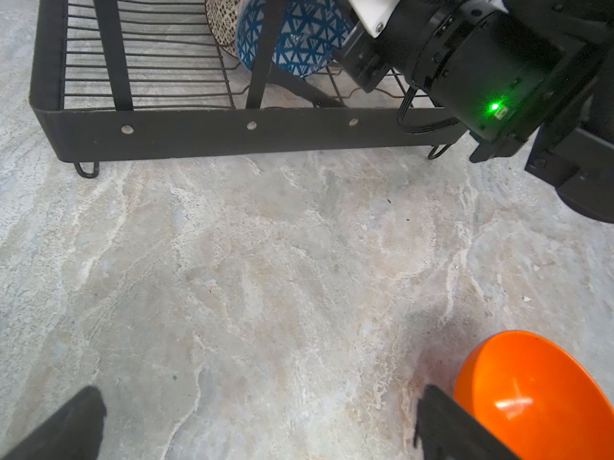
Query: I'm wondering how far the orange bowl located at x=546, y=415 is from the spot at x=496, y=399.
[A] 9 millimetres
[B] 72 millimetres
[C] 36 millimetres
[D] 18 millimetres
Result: [C]
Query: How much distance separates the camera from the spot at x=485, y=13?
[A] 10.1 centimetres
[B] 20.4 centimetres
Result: [B]
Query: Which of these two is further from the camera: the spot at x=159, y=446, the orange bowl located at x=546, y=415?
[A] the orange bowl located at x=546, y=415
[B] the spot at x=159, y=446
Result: [A]
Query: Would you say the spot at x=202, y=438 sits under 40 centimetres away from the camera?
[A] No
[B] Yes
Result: [B]
